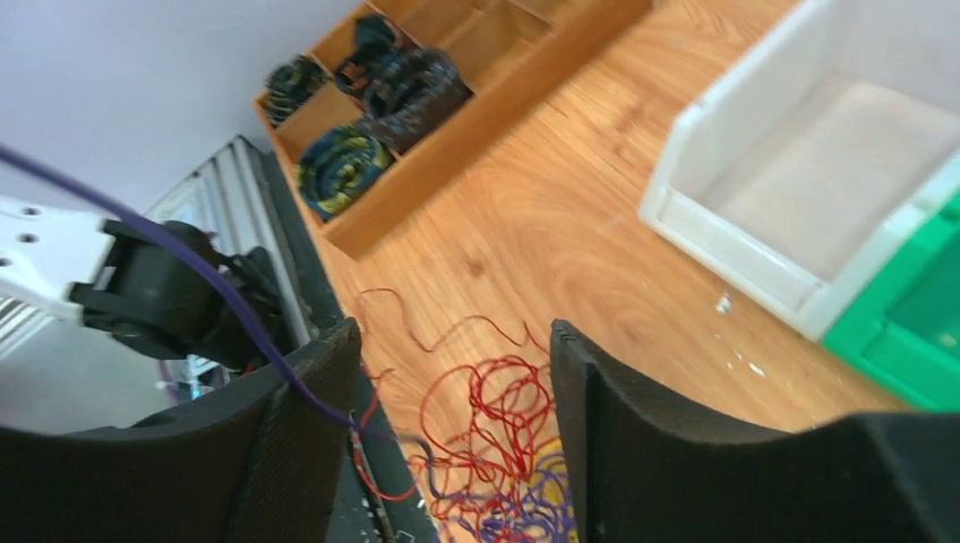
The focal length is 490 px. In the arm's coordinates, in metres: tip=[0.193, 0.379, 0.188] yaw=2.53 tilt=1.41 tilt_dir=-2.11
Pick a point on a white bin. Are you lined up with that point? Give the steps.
White bin: at (808, 169)
Where the gripper would land if lowered straight down: (581, 439)
Error right in the picture ≈ 0.163 m
Error up in the picture ≈ 0.149 m
Picture right, in the arm's axes = (cos(yaw), sin(yaw)) = (cos(2.53), sin(2.53)) = (-0.819, 0.574)
Picture up, in the arm's axes = (-sin(yaw), cos(yaw)) = (-0.574, -0.819)
Move = error right * picture right + error up * picture up = 0.163 * (-0.819, 0.574) + 0.149 * (-0.574, -0.819) = (-0.219, -0.028) m
Goal = tip + move = (0.193, 0.379) + (-0.219, -0.028) = (-0.026, 0.351) m
Distance to move = sqrt((-0.219)^2 + (-0.028)^2) = 0.221 m
Lined up (within 0.02 m)? 0.221 >= 0.02, so no
